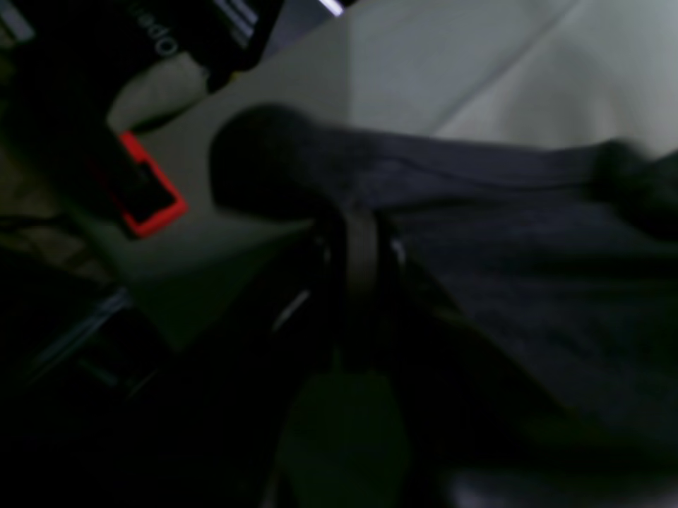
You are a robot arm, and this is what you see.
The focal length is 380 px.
Operator: Straight-line distance, point (677, 280) to point (103, 124)?
A. 14.0cm
B. 30.3cm
Robot: B.
Operator: Of the two, point (103, 124) and point (201, 142), which is closest to the camera?
A. point (201, 142)
B. point (103, 124)
Robot: B.
Operator: How far is point (204, 270) from where the picture was taken?
A. 19.4cm
B. 9.4cm
C. 4.6cm
Robot: A.
Operator: How far does the camera sit from point (640, 281)?
A. 11.5cm
B. 20.3cm
Robot: B.
Operator: Measure point (338, 27) to point (664, 87), straight line.
A. 13.7cm
B. 23.3cm
C. 67.8cm
D. 39.8cm
Robot: B.
Operator: What's the range from the camera to point (664, 87)?
A. 12.6cm
B. 55.9cm
C. 26.5cm
D. 118.1cm
Robot: C.
Operator: Which of these two is further from the camera: point (677, 280), point (338, 27)?
A. point (677, 280)
B. point (338, 27)
Robot: B.
